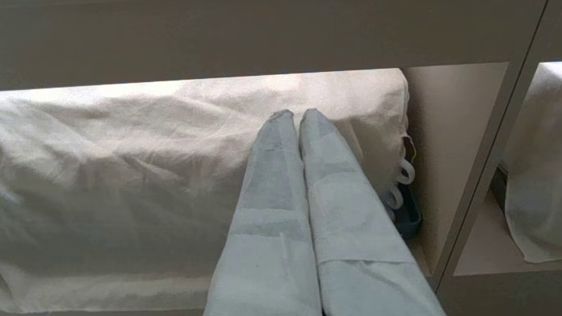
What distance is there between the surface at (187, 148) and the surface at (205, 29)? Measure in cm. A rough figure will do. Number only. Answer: 31
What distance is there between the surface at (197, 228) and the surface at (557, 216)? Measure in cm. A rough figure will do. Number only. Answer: 56
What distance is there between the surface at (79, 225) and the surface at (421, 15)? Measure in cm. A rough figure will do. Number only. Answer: 58
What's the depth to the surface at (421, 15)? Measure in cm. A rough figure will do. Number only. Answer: 47
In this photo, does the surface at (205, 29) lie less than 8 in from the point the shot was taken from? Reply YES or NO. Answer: NO
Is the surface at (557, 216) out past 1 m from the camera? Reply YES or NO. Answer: NO
